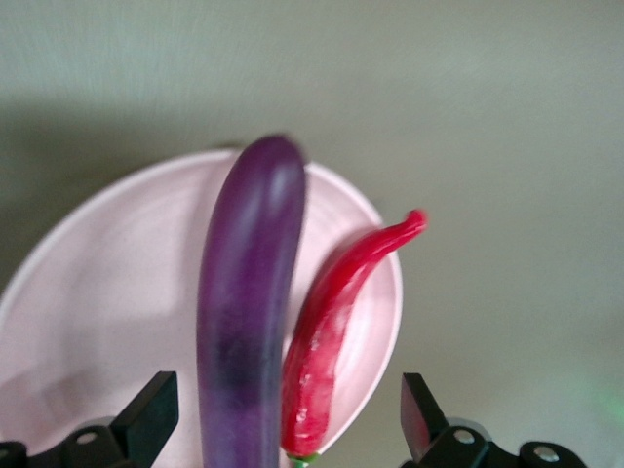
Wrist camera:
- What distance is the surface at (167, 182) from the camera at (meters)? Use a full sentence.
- The distance between the camera and the surface at (167, 182) comes out to 0.173 metres.
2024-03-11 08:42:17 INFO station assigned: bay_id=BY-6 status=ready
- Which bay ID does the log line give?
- The log line gives the bay ID BY-6.
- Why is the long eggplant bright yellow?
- The eggplant is purple, not yellow.
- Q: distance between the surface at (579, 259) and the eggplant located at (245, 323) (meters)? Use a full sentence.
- Measured point to point, the surface at (579, 259) and the eggplant located at (245, 323) are 0.374 metres apart.
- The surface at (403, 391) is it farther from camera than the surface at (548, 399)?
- No
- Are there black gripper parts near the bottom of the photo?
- Yes, there are.
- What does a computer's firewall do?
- Filters network traffic.
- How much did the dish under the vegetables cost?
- Can't tell from the photo.
